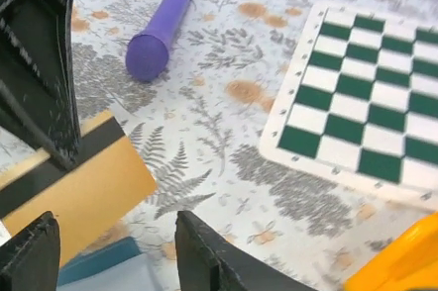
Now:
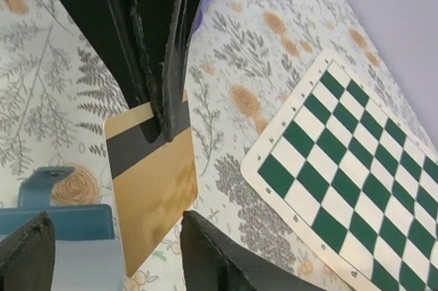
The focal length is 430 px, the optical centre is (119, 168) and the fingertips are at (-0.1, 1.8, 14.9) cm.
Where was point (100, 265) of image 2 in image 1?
[140, 281]
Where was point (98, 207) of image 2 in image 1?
[125, 240]
